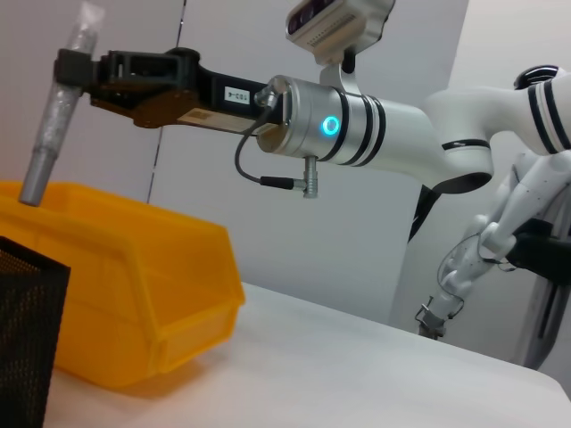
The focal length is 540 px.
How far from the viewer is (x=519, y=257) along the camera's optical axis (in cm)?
184.1

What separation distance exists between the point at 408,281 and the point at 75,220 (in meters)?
2.176

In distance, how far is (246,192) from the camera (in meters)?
0.832

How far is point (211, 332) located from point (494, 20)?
222.8 cm

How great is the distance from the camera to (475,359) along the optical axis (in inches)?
26.73

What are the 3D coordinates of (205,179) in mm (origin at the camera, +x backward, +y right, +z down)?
(-839, -114, -56)

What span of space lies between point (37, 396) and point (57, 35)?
1.384ft

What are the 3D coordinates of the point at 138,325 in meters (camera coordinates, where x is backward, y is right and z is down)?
(-0.380, -0.098, 0.077)

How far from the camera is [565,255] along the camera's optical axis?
5.959ft

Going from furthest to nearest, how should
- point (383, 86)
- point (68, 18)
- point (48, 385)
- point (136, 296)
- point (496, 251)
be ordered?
point (496, 251), point (383, 86), point (68, 18), point (136, 296), point (48, 385)

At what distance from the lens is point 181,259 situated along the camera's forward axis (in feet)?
1.672

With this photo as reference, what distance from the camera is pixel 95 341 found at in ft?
1.312

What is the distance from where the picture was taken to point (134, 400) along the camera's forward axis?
1.318 feet

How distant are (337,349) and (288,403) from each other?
0.524 ft

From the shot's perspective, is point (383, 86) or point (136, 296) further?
point (383, 86)

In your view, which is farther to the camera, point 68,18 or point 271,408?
point 68,18

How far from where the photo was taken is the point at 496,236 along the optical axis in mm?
1785

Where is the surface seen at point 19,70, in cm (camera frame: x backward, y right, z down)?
(-58.7, -27.8, -15.6)

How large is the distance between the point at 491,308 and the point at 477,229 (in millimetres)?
478

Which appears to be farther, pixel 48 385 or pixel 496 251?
pixel 496 251

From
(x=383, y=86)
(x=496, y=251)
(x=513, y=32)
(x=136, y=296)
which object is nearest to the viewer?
(x=136, y=296)

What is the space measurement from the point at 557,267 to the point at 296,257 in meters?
1.346

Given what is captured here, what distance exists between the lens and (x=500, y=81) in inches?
89.65
